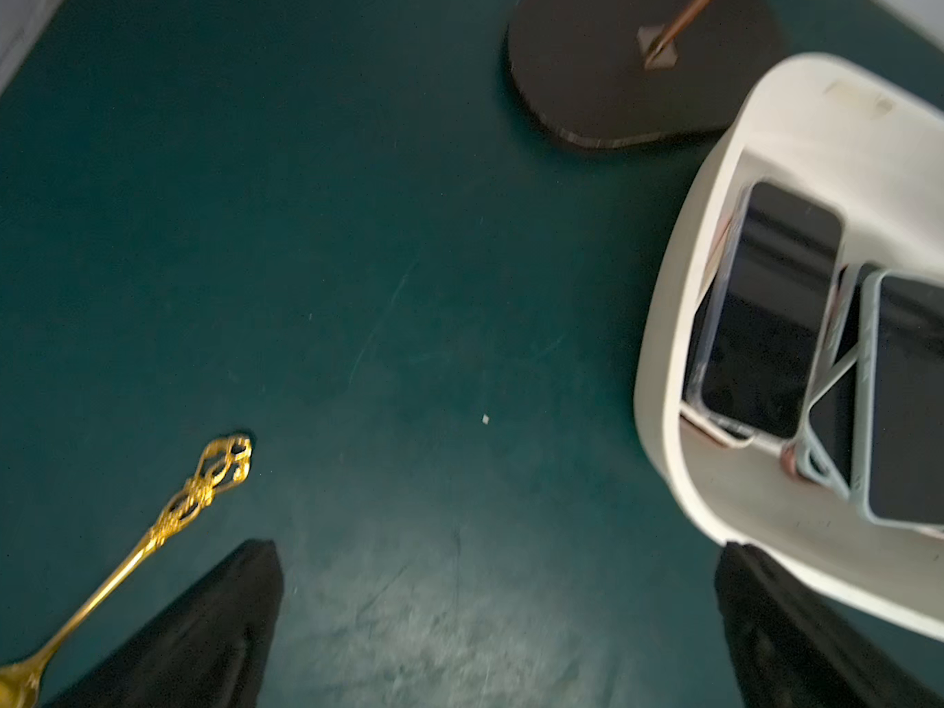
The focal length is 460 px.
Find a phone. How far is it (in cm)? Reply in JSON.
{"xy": [912, 310], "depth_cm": 32.1}
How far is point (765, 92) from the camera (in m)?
0.266
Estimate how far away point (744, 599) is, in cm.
8.8
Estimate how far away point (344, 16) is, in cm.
29.7
